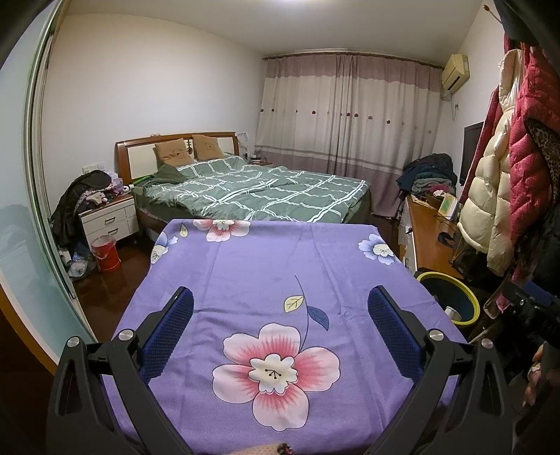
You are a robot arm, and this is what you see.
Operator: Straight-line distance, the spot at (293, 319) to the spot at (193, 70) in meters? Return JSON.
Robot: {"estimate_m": 3.06}
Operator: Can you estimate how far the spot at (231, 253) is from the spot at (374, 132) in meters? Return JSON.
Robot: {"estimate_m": 3.04}
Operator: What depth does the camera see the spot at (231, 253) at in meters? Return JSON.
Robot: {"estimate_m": 0.51}
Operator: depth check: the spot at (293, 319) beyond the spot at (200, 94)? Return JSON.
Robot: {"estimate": false}
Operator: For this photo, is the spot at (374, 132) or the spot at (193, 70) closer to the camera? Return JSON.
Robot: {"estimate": "spot at (193, 70)"}
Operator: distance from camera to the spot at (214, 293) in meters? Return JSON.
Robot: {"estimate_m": 0.38}
